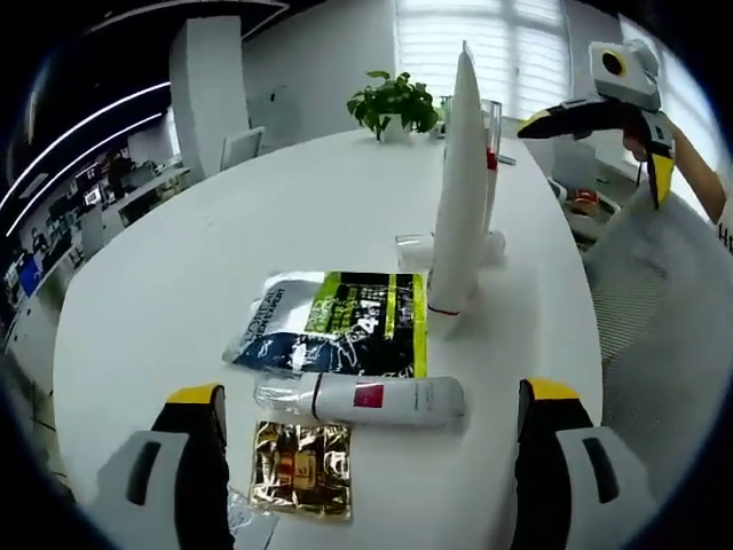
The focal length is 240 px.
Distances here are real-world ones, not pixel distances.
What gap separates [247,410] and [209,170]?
278.7 centimetres

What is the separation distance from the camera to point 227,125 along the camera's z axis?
196.6 centimetres

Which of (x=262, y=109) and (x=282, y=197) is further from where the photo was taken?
(x=262, y=109)

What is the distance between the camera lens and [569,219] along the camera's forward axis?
1.14 m

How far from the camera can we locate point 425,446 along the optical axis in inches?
4.55

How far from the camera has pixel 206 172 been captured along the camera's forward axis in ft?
6.52

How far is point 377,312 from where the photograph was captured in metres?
0.20

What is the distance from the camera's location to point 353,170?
0.56 metres

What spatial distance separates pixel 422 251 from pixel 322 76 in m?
3.02

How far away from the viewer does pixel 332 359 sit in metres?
0.17

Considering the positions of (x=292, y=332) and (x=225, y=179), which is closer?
(x=292, y=332)

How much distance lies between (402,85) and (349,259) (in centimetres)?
96.2

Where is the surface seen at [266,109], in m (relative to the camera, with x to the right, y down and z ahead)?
(-1.477, -2.309, 2.571)

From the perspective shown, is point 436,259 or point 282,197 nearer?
point 436,259

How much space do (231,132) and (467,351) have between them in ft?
9.94

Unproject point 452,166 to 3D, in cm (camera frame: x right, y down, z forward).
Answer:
(3.6, -4.7, 9.5)

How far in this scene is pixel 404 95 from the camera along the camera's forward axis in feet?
2.41

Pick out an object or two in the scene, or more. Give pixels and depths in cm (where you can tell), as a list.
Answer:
- potted plant (392, 103): 74.7 cm
- white bottle (364, 399): 11.6 cm
- green-and-black sachet (335, 337): 18.1 cm
- white tube (460, 185): 9.8 cm
- gold foil packet (299, 485)
- table (196, 276): 25.5 cm
